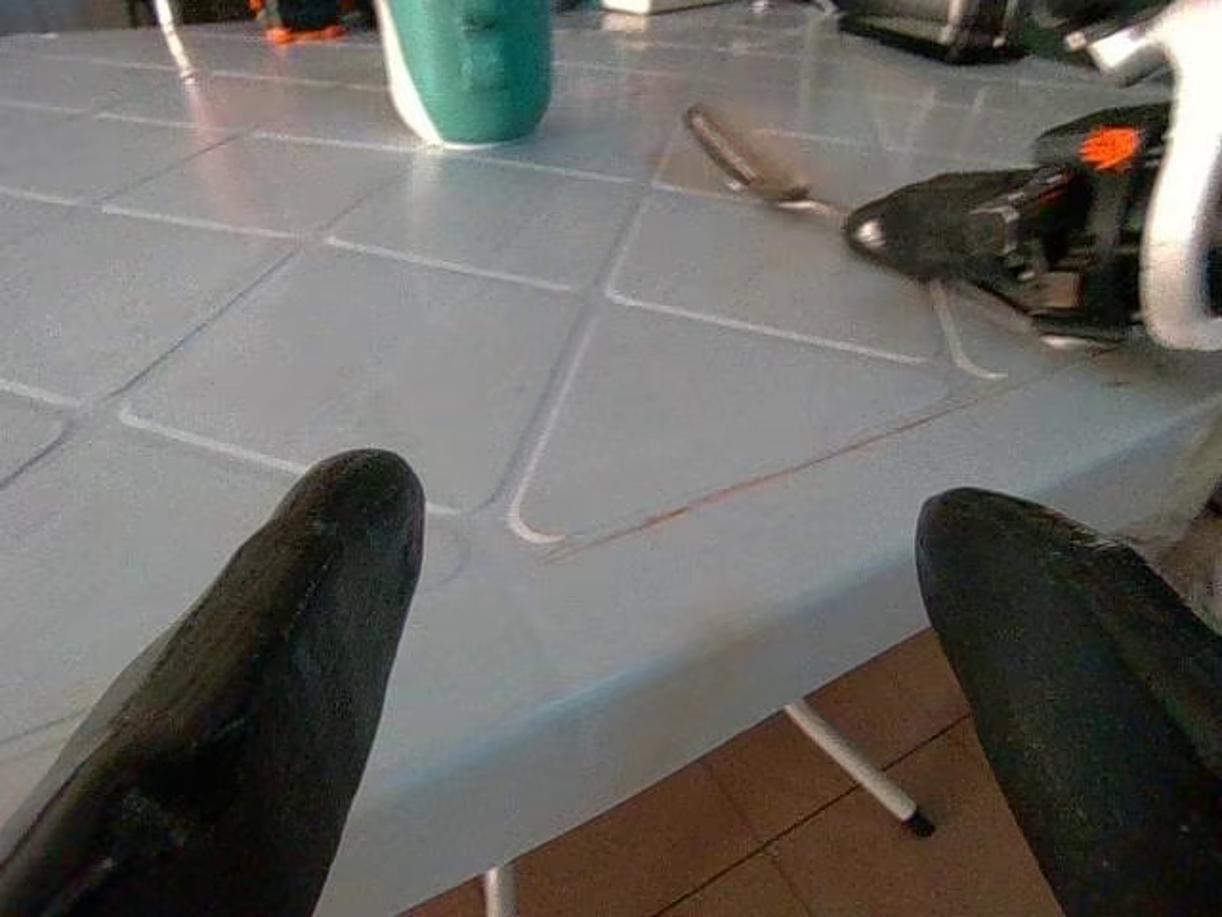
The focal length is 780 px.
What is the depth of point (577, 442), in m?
0.184
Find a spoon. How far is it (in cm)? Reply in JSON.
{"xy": [743, 163], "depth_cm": 32.6}
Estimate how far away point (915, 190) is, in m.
0.249
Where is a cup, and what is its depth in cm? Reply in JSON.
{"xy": [470, 65], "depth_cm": 33.4}
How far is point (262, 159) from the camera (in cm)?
35.1
